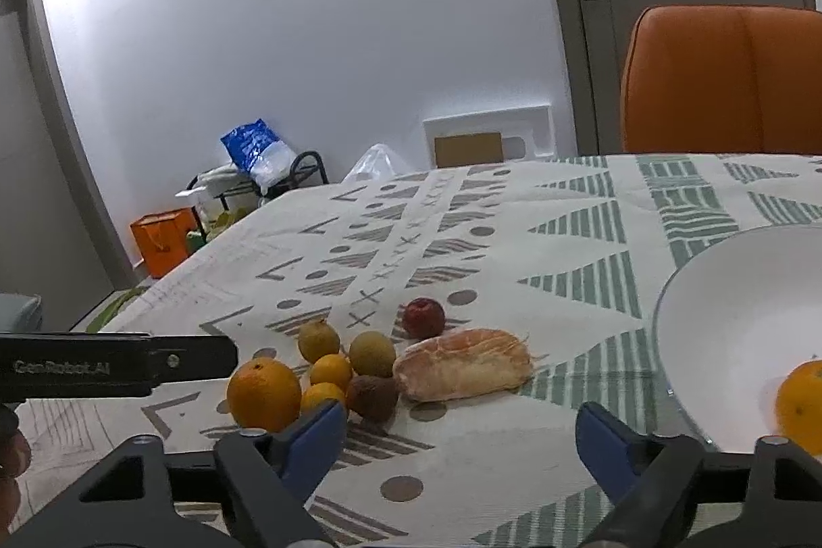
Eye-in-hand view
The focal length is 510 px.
The width across the peeled pomelo segment works out to 3.6 cm.
At its longest, the peeled pomelo segment measures roughly 6.9 cm.
For the red fruit versus the white bowl, the deeper object is the red fruit.
Measured from the camera, the closer of the orange chair and the peeled pomelo segment is the peeled pomelo segment.
